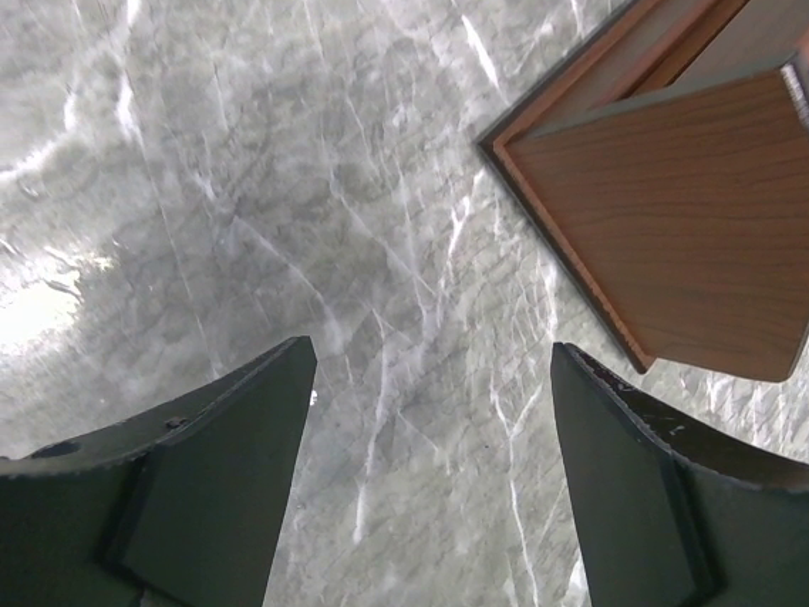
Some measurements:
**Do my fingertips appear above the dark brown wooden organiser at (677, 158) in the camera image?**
No.

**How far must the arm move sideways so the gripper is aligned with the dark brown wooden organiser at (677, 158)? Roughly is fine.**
8cm right.

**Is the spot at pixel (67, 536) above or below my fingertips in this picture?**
Below.

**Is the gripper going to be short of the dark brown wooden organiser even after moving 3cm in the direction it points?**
Yes.

